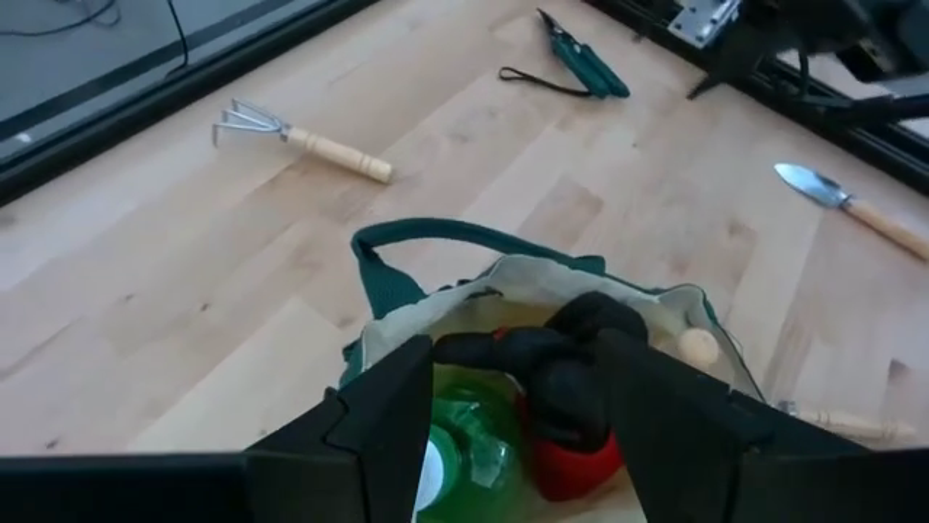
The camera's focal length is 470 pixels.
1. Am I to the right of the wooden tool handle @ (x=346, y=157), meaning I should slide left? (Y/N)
Y.
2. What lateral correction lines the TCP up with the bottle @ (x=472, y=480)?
0.008 m left.
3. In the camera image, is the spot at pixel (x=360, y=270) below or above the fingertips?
Above.
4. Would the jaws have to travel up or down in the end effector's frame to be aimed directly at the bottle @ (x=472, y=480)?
Down.
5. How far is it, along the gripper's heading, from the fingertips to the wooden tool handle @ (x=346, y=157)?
~0.312 m.
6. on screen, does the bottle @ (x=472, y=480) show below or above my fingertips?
Below.
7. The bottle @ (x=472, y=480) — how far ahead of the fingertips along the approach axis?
~0.067 m.
